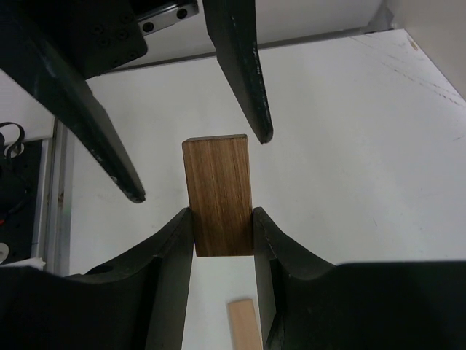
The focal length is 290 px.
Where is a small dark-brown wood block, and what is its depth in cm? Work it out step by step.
Location: (215, 160)
Opposite edges: (214, 136), (222, 255)
Span in pixels = sqrt((222 - 214)^2 + (255 - 136)^2) = 119 px
Real span: about 6.1 cm
Distance = focal length * real span / span in pixels = 290 * 6.1 / 119 = 14.9 cm
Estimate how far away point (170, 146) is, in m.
0.468
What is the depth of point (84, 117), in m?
0.111
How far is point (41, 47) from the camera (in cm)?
10.0
